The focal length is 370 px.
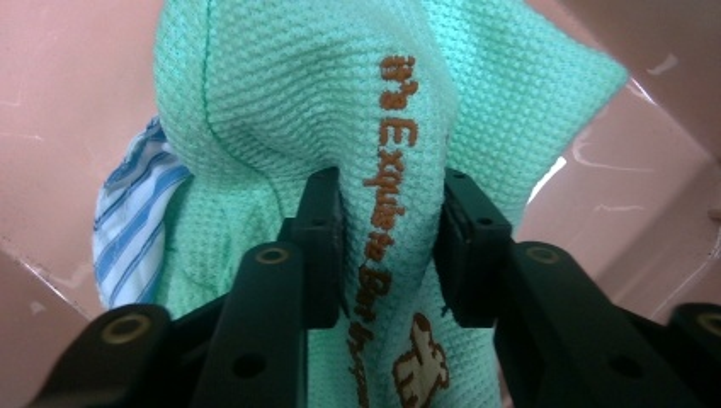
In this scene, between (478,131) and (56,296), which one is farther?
(56,296)

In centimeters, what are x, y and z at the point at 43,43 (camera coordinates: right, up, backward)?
(-9.8, 5.0, -11.3)

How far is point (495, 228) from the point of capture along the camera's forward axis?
0.245ft

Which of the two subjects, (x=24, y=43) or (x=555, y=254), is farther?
(x=24, y=43)

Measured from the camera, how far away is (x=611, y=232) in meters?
0.122

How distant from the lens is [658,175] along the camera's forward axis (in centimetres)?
11.9

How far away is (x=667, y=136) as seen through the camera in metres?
0.118

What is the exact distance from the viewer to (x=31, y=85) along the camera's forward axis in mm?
115

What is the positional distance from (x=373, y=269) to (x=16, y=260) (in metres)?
0.125

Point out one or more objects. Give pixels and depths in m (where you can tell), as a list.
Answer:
- blue-and-white striped cloth (128, 230)
- pink bin wall (68, 102): 0.117 m
- green cloth (281, 94)

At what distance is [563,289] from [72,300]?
0.144m

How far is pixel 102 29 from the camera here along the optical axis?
0.114 m

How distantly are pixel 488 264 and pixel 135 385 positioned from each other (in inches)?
2.52

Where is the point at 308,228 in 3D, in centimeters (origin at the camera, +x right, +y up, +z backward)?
(-1.1, -0.5, -7.6)

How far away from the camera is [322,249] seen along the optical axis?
0.077 m

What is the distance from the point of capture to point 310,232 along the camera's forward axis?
0.249 feet

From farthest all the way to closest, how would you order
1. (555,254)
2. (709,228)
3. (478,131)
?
(709,228)
(478,131)
(555,254)
